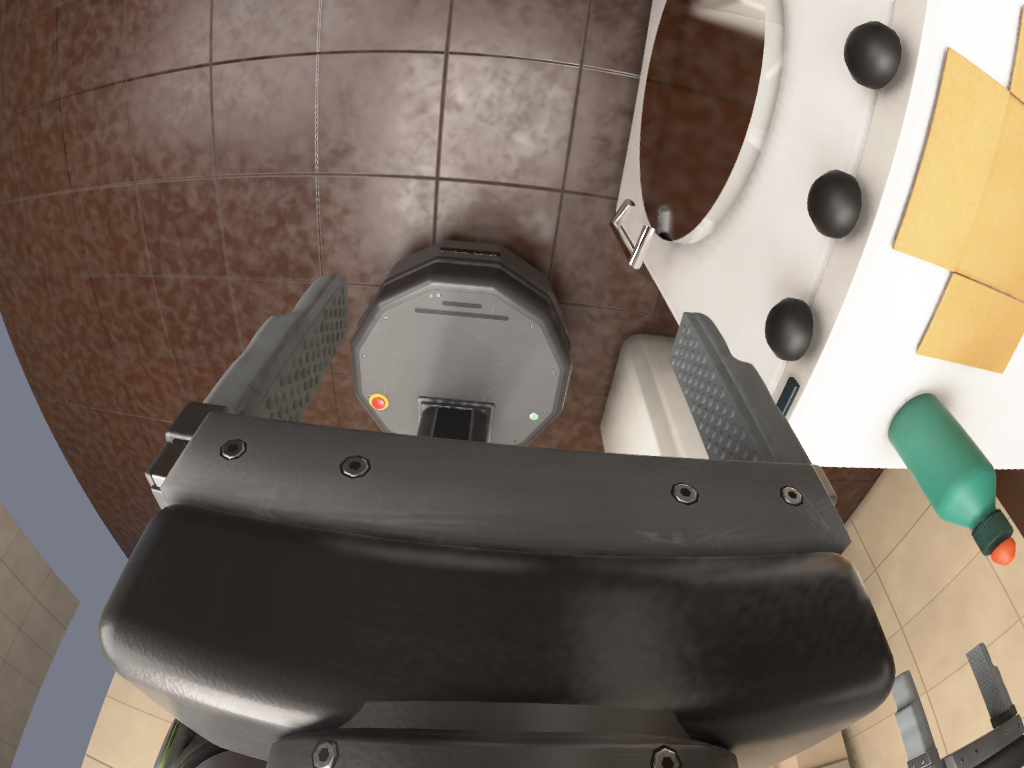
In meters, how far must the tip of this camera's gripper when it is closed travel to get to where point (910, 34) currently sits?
0.351

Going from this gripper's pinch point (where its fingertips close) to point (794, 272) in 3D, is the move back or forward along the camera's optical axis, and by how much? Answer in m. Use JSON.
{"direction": "forward", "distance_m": 0.233}

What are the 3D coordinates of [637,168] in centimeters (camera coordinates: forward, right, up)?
(94.7, 25.9, 44.5)

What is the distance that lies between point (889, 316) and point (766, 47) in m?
0.292

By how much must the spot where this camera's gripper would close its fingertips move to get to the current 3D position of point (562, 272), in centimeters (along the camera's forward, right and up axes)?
(108.6, 12.8, 26.2)

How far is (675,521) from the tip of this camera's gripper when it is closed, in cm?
10.5

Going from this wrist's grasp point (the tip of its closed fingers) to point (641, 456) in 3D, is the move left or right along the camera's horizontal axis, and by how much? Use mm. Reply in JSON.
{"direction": "right", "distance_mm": 20}

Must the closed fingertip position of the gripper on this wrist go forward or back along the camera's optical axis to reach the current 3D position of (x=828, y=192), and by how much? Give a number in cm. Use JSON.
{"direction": "forward", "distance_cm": 12.5}

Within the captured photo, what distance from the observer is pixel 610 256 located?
1.219m

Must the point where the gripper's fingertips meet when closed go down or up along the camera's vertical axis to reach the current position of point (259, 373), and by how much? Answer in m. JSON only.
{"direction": "down", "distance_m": 0.019}

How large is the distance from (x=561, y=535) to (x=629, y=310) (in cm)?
129.9

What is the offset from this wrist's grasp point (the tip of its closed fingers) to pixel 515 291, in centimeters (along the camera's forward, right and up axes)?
(85.7, 0.6, 16.9)

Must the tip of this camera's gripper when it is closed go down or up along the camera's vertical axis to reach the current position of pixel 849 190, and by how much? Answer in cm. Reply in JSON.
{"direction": "up", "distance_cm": 11.3}

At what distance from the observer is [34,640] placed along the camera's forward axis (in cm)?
221.2

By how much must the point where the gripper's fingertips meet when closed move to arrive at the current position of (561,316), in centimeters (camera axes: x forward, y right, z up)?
(106.2, 12.1, 14.5)

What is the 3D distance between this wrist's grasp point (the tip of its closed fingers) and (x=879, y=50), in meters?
0.315

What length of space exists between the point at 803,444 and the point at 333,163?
113.2 cm

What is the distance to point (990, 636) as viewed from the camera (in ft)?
3.097

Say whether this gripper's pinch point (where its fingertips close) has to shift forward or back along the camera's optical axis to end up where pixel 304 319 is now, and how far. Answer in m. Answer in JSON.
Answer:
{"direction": "back", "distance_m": 0.033}

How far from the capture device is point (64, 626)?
2.599 metres
